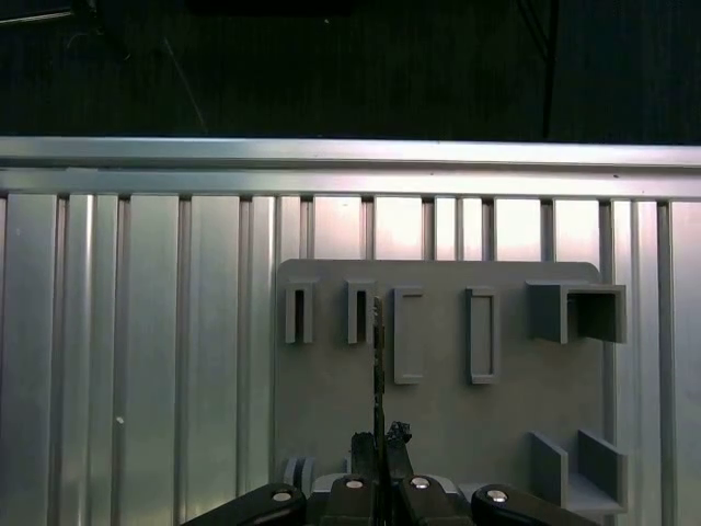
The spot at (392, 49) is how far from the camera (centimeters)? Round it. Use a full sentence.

In this image, the depth of the spot at (392, 49) is roughly 113 cm.

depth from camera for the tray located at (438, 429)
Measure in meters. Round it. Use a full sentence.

The tray located at (438, 429) is at a depth of 0.27 m.

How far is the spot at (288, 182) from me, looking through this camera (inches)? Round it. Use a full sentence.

The spot at (288, 182) has a depth from the camera of 11 in.

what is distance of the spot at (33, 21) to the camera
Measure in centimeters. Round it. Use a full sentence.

The spot at (33, 21) lies at roughly 102 cm from the camera.

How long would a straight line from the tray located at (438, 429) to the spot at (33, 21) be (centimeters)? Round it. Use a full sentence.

As the crow flies, the tray located at (438, 429) to the spot at (33, 21) is 129 cm.

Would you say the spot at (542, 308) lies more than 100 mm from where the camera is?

Yes

